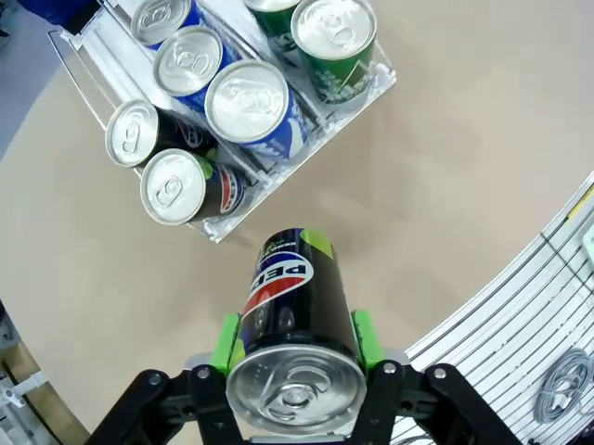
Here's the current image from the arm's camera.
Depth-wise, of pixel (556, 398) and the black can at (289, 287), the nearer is the black can at (289, 287).
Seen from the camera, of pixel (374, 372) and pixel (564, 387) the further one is pixel (564, 387).
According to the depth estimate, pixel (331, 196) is 328 mm from the camera.
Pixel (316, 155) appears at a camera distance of 327 mm.
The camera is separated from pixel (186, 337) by 368 mm.
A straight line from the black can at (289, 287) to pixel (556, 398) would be 619 mm long.
